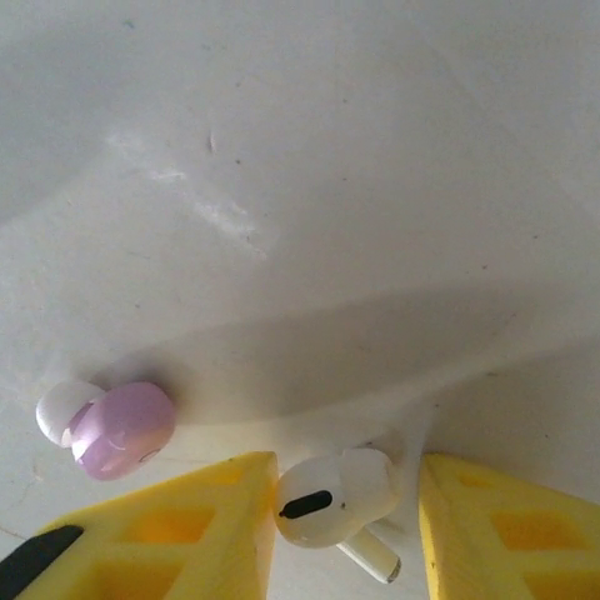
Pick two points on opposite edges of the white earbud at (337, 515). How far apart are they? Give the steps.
True size ≈ 1.9 cm
Edges: (274, 518), (386, 514)
Size in pixels = sqrt((386 - 274)^2 + (518 - 514)^2) = 112 px
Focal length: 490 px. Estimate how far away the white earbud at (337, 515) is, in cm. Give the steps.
Depth = focal length * true size / size in pixels = 490 * 1.9 / 112 = 8.3 cm
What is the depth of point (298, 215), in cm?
7.4
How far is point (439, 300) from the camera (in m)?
0.075
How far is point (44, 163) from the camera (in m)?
0.078
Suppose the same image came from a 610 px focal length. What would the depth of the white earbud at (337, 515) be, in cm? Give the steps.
Depth = focal length * true size / size in pixels = 610 * 1.9 / 112 = 10.3 cm
